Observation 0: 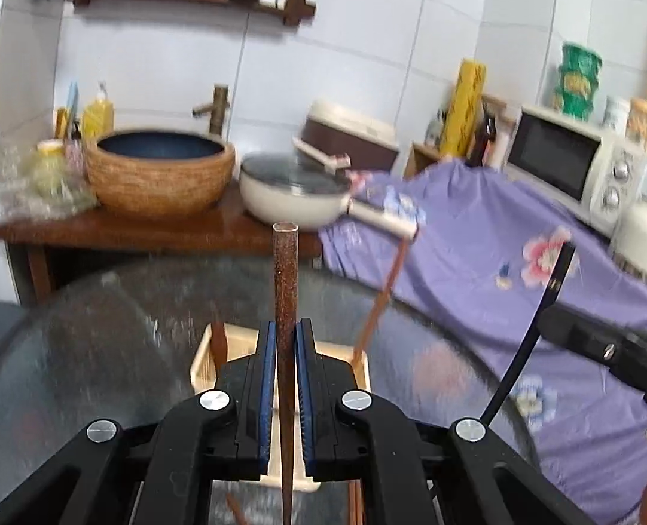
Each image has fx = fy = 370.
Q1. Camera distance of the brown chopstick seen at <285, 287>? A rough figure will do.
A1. The brown chopstick seen at <285, 287> is at a depth of 108 millimeters.

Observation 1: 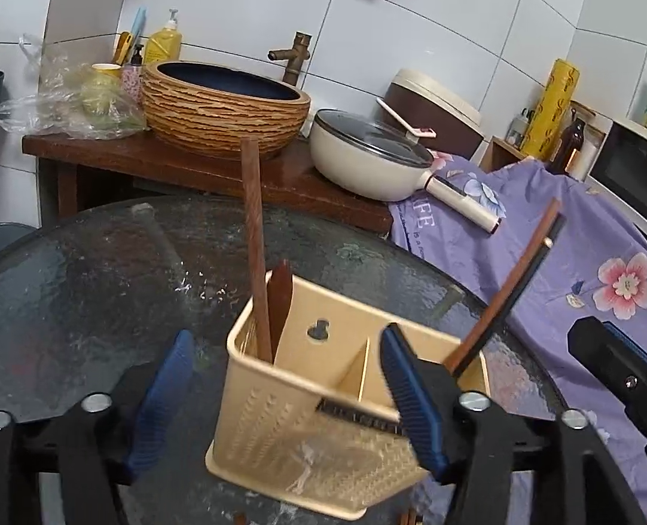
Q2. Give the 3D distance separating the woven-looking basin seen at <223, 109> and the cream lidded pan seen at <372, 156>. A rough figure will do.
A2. The distance separating the woven-looking basin seen at <223, 109> and the cream lidded pan seen at <372, 156> is roughly 296 millimeters.

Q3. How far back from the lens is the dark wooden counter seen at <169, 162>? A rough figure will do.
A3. The picture puts the dark wooden counter seen at <169, 162> at a depth of 619 millimeters.

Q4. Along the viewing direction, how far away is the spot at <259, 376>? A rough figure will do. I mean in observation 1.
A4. In camera coordinates, the spot at <259, 376> has a depth of 158 millimeters.

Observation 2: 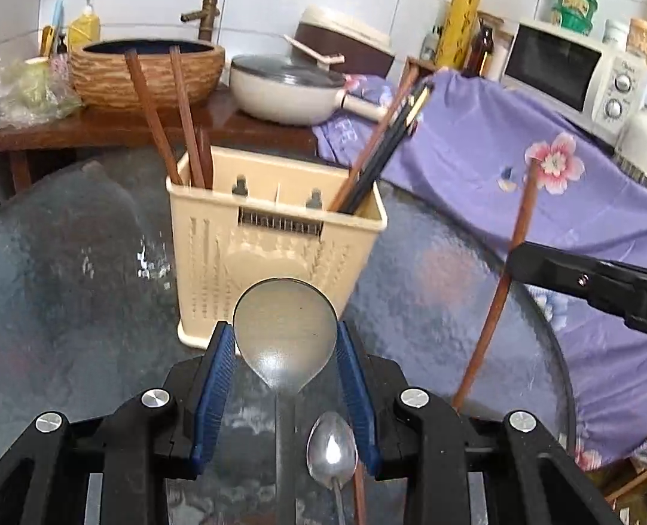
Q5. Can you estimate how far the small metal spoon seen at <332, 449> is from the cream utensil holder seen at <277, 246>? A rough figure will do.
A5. Going straight from the cream utensil holder seen at <277, 246> to the small metal spoon seen at <332, 449> covers 151 millimeters.

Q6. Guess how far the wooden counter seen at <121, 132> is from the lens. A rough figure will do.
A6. The wooden counter seen at <121, 132> has a depth from the camera of 620 millimeters.

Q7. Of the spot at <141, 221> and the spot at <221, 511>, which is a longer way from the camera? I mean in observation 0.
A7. Between the spot at <141, 221> and the spot at <221, 511>, the one lying at greater depth is the spot at <141, 221>.

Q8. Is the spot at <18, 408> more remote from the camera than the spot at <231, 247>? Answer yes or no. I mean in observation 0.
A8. no

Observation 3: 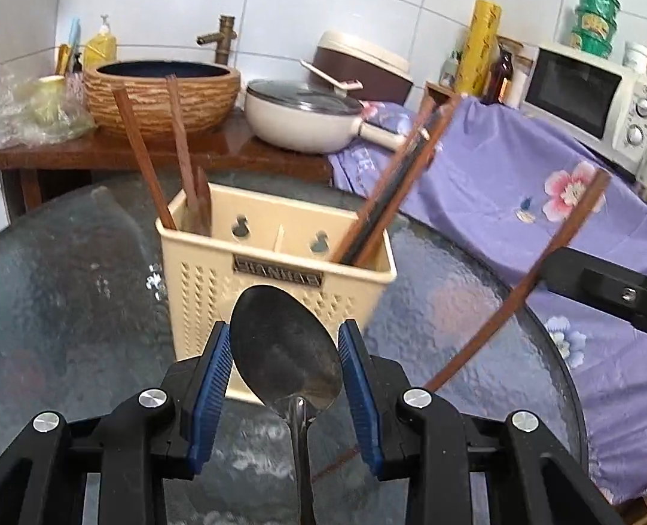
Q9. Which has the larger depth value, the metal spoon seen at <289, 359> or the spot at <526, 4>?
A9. Of the metal spoon seen at <289, 359> and the spot at <526, 4>, the one sitting further away is the spot at <526, 4>.

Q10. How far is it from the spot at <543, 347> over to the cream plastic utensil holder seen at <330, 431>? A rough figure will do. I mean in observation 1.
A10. The straight-line distance between the spot at <543, 347> and the cream plastic utensil holder seen at <330, 431> is 631 millimeters.

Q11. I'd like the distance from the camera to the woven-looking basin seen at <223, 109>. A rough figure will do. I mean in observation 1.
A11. The distance between the lens and the woven-looking basin seen at <223, 109> is 601 millimeters.

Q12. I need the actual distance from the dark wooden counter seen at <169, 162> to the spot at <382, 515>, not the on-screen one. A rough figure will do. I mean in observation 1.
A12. The 3D distance between the dark wooden counter seen at <169, 162> and the spot at <382, 515> comes to 638 millimeters.

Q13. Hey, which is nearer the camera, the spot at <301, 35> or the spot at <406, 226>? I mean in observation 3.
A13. Of the spot at <301, 35> and the spot at <406, 226>, the camera is closer to the spot at <406, 226>.

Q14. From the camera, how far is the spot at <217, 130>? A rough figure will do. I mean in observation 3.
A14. The spot at <217, 130> lies at roughly 828 millimeters from the camera.

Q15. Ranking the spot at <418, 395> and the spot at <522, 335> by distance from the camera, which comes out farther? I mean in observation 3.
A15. From the camera's viewpoint, the farther of the spot at <418, 395> and the spot at <522, 335> is the spot at <522, 335>.

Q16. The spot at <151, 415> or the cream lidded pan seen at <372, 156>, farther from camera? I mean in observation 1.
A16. Between the spot at <151, 415> and the cream lidded pan seen at <372, 156>, the greater distance from the camera belongs to the cream lidded pan seen at <372, 156>.

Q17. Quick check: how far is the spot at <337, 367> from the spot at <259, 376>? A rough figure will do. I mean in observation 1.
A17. Taking depth into account, the spot at <337, 367> and the spot at <259, 376> are 88 millimeters apart.

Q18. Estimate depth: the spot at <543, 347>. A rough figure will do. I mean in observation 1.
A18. The scene depth at the spot at <543, 347> is 621 millimeters.

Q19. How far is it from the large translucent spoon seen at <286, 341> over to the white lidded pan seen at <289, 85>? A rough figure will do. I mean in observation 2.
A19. The direct distance between the large translucent spoon seen at <286, 341> and the white lidded pan seen at <289, 85> works out to 704 millimeters.

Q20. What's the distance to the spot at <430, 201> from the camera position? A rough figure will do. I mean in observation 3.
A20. The spot at <430, 201> lies at roughly 790 millimeters from the camera.

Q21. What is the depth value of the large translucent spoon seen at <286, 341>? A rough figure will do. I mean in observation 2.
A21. From where the picture was taken, the large translucent spoon seen at <286, 341> is about 132 millimeters away.

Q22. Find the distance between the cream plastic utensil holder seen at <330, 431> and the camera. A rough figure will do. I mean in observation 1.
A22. The scene depth at the cream plastic utensil holder seen at <330, 431> is 171 millimeters.

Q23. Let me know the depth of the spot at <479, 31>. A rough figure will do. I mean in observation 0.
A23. The camera is separated from the spot at <479, 31> by 1164 millimeters.

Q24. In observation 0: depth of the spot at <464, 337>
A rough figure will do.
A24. Measured from the camera, the spot at <464, 337> is 785 millimeters away.

